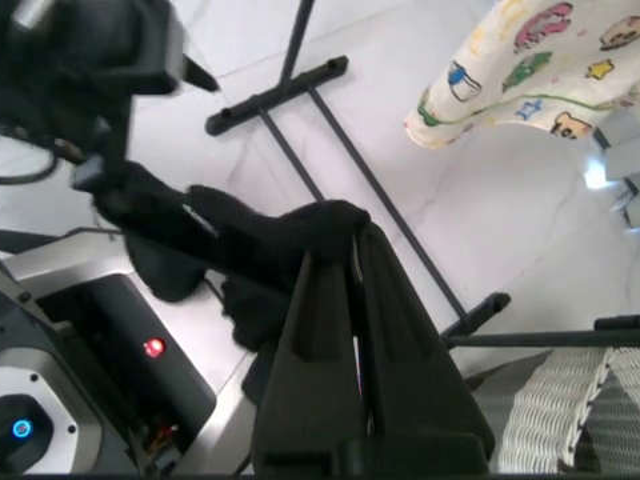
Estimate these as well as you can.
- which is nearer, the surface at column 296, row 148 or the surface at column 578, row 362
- The surface at column 578, row 362
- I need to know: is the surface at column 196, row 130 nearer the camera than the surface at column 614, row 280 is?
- Yes
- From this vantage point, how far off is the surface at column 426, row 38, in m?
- 1.218 metres
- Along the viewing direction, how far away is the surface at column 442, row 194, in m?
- 1.125 metres
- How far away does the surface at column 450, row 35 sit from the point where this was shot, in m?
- 1.242 metres
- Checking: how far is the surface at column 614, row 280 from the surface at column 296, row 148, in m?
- 0.935 metres
